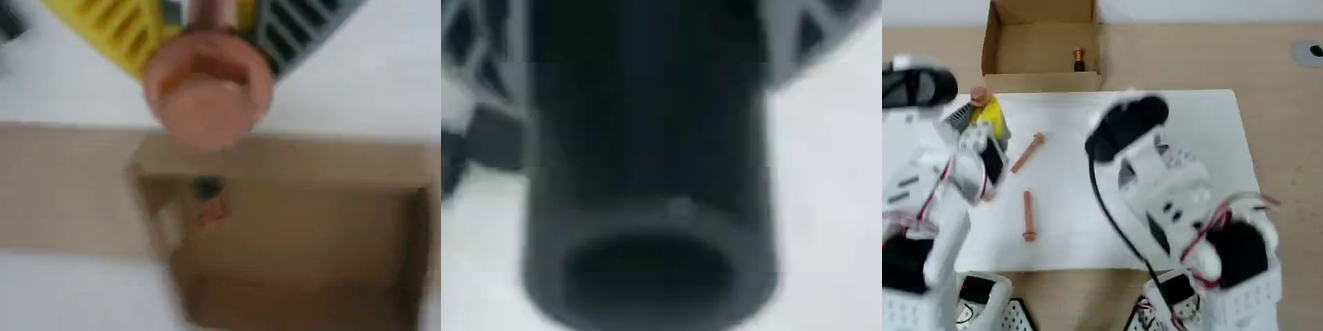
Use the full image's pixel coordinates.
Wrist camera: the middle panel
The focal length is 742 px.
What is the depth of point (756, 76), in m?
0.115
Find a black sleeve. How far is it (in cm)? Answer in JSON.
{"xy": [649, 120], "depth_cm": 10.3}
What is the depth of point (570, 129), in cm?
10.7
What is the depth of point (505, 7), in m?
0.115
